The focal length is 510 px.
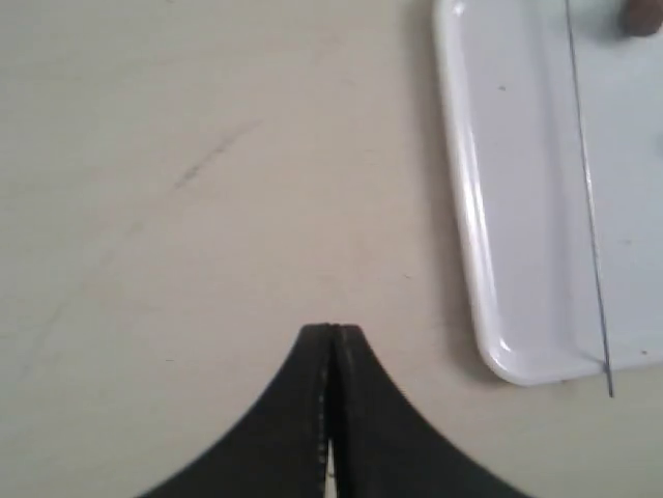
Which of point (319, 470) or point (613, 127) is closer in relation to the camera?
point (319, 470)

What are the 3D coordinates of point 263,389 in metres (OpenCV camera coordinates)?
(-0.039, 0.097, 0.303)

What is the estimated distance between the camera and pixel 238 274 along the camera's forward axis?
30.5 centimetres

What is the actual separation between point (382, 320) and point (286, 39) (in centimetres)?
18.0

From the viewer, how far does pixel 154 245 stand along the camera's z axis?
0.303 meters

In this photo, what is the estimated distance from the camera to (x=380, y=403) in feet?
0.270

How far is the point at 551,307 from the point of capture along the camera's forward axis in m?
0.313

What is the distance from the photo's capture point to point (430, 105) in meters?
0.315

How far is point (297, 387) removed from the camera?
0.087 meters

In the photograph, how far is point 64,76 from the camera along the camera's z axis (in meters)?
0.304

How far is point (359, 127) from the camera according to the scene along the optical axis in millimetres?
312

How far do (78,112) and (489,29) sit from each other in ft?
0.831

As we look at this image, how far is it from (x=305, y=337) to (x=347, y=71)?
23.9 centimetres

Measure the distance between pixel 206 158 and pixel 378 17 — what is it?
0.137 m

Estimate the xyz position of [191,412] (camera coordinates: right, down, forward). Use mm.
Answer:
(-81, 109, 301)

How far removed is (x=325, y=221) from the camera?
30.9cm

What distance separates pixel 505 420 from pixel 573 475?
53 millimetres

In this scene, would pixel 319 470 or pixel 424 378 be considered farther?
pixel 424 378

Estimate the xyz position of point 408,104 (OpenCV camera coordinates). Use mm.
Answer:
(49, -75, 314)

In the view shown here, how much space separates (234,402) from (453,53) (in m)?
0.248

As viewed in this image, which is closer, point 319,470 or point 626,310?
point 319,470
